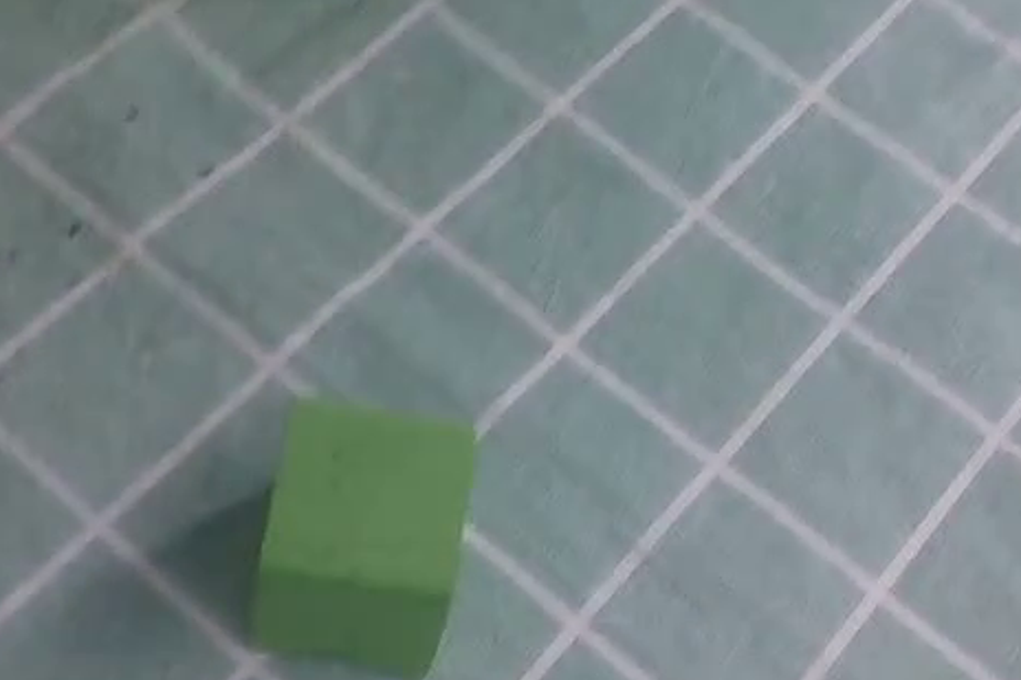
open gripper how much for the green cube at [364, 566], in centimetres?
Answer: 3.6 cm
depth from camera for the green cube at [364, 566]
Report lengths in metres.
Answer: 0.350 m
